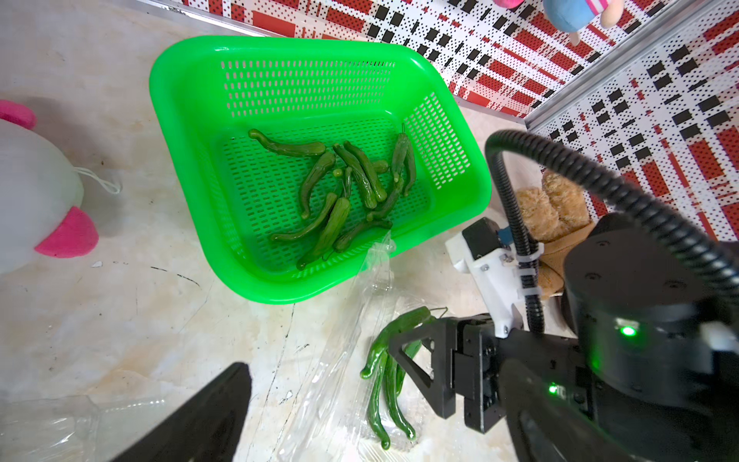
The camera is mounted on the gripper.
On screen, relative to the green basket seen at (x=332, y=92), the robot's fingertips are lower.
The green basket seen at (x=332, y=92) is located 38.2 centimetres from the end effector's fingertips.
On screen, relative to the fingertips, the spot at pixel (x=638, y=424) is lower.
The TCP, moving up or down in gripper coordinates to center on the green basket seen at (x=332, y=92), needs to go 8.3 centimetres up.
